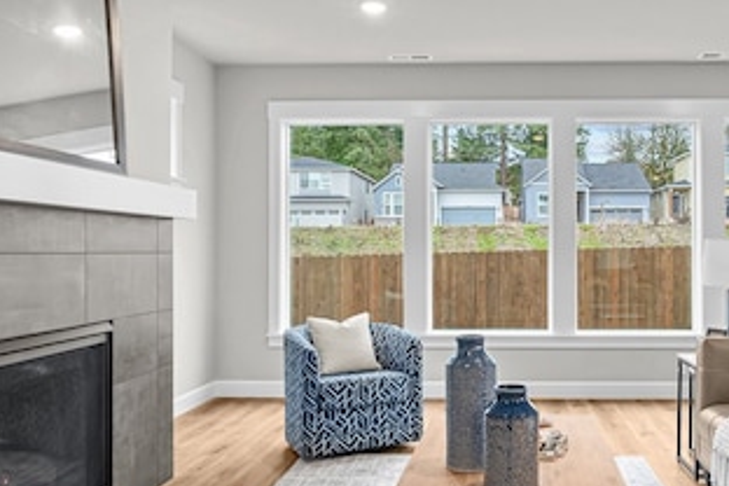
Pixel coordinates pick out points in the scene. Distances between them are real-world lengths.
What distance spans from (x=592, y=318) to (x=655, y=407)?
81 cm

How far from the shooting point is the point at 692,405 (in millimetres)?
3869

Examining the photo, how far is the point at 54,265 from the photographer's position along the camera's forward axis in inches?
126

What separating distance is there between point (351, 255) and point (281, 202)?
0.66 metres

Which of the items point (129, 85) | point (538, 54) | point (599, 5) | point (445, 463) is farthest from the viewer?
point (538, 54)

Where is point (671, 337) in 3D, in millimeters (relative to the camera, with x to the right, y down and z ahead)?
(2277, 702, 5853)

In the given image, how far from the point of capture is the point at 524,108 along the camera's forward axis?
236 inches

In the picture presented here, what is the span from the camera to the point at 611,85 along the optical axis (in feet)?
19.4

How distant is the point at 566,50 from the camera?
5548mm

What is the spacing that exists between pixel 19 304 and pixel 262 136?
3496mm

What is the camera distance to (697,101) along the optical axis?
5811 millimetres

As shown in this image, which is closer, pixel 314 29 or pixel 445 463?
pixel 445 463

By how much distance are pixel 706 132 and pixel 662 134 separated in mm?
323

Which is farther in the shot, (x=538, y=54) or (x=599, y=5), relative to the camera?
(x=538, y=54)

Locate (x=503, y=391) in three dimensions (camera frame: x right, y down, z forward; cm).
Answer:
(41, 43, 236)

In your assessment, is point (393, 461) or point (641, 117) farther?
point (641, 117)

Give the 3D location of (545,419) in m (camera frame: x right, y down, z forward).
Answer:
(0.73, 0.71, 3.24)

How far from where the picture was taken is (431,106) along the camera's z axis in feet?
19.9

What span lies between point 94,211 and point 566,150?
361cm

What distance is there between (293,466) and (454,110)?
9.58 ft

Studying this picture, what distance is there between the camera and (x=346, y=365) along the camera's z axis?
470cm

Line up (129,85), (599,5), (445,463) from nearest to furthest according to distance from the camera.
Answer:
(445,463) → (129,85) → (599,5)

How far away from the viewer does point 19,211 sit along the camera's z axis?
2.98 meters
